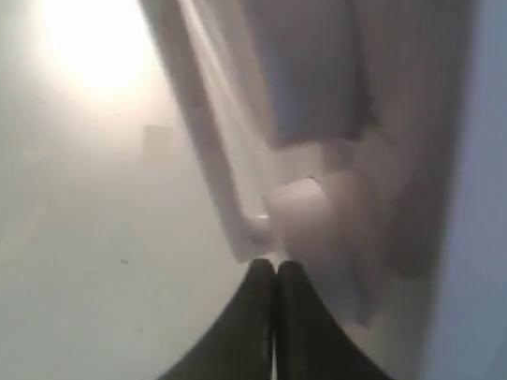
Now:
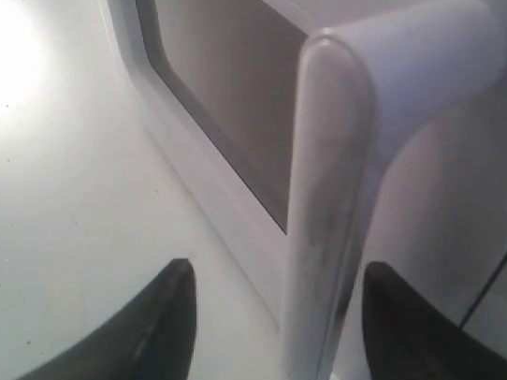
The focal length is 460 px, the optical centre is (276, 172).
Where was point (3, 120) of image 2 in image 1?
[128, 28]
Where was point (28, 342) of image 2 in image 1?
[134, 162]
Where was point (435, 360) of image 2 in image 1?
on the gripper
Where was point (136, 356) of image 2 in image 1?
on the gripper
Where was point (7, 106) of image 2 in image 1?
[132, 19]
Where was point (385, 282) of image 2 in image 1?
on the gripper
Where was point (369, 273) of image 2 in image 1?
on the gripper
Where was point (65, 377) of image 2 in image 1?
on the gripper
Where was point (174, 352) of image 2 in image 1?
on the gripper
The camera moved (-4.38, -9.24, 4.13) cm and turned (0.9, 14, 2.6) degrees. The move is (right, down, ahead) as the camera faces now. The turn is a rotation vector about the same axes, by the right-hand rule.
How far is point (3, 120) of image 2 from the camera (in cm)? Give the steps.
Match in image 1: (128, 28)
Lens distortion: small
Without the rotation = (128, 28) rotated by (-0.9, -14, -2.6) degrees = (-16, 29)
Disparity in y = 29 − 120 = -91 px
Pixels from centre = 29 − 172 = -143 px
Depth = (focal length × move down − pixels from centre × move ahead) ÷ disparity = (460 × (-9.24) − (-143) × 4.13) ÷ (-91) = (-4250.4 − (-590.59)) ÷ (-91) = -3659.81 ÷ (-91) = 40.2 cm
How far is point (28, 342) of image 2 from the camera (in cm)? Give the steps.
Match in image 1: (134, 162)
Lens distortion: small
Without the rotation = (134, 162) rotated by (-0.9, -14, -2.6) degrees = (-2, 178)
Disparity in y = 178 − 342 = -164 px
Pixels from centre = 178 − 172 = 6 px
Depth = (focal length × move down − pixels from centre × move ahead) ÷ disparity = (460 × (-9.24) − 6 × 4.13) ÷ (-164) = (-4250.4 − 24.78) ÷ (-164) = -4275.18 ÷ (-164) = 26.1 cm
